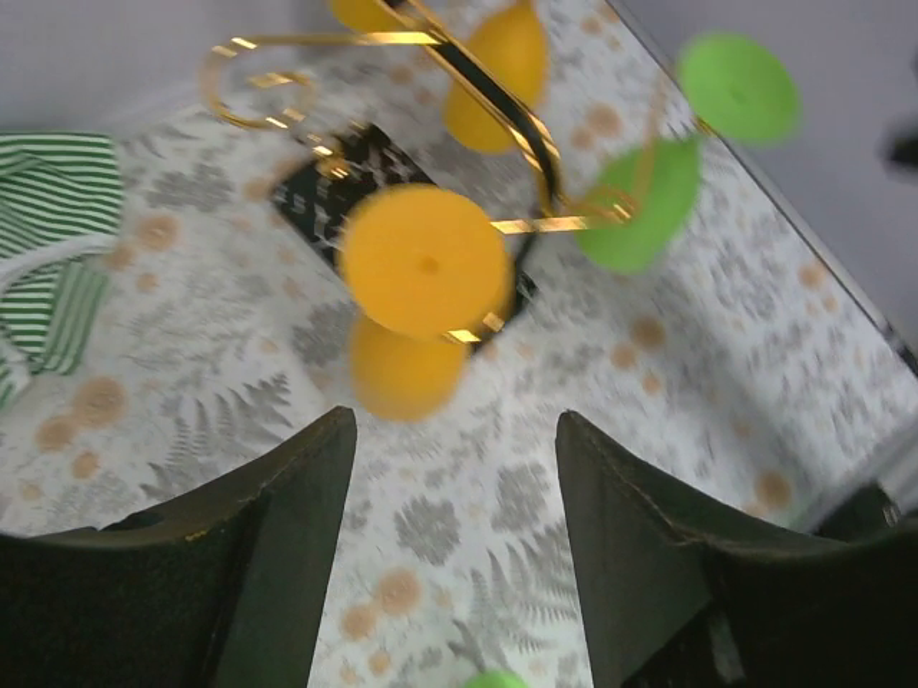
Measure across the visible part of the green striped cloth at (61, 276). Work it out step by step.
Real size ≈ 22.6 cm
Opposite edges: (61, 134), (61, 373)
Size in pixels = 373 - 134 = 239 px
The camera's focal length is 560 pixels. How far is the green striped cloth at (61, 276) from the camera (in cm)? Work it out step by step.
Depth = focal length × real size / size in pixels = 560 × 22.6 / 239 = 53.0 cm
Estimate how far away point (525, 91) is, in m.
0.428
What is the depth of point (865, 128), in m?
0.604
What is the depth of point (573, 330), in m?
0.582
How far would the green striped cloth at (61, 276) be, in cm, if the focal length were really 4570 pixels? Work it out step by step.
Depth = focal length × real size / size in pixels = 4570 × 22.6 / 239 = 432.1 cm
